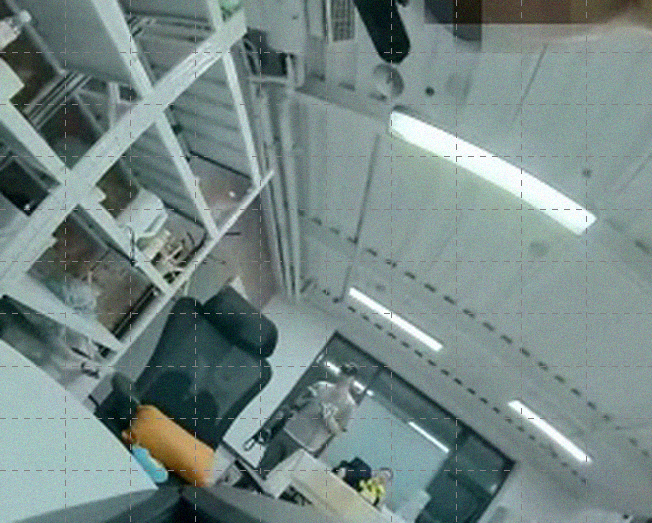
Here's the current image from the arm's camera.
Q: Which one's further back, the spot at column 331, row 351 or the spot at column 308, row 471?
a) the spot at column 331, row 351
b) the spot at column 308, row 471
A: a)
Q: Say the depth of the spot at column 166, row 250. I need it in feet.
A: 6 ft
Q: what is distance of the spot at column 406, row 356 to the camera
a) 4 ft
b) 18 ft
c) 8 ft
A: b)
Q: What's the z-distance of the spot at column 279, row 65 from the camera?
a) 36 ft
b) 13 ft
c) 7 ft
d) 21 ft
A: c)
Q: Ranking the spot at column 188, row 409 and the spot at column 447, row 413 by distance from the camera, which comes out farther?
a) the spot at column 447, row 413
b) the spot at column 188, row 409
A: a)
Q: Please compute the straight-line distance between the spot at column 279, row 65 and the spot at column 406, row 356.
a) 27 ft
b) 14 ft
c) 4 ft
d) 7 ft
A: b)
